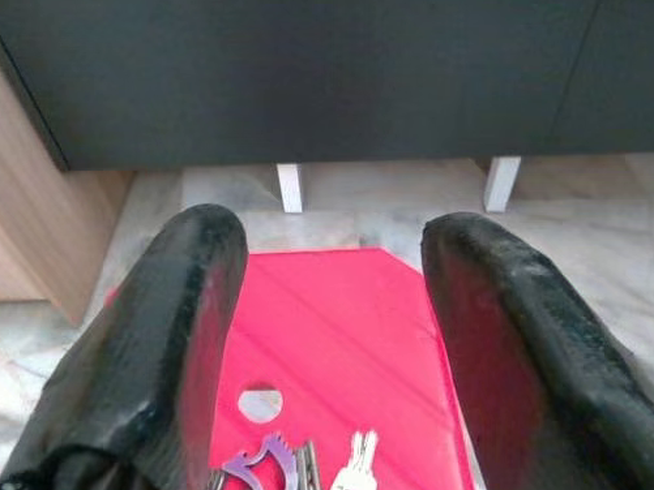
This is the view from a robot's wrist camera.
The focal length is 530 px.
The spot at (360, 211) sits 1.082 metres from the camera.
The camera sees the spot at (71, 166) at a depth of 0.854 metres.
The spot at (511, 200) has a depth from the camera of 1.078 metres.
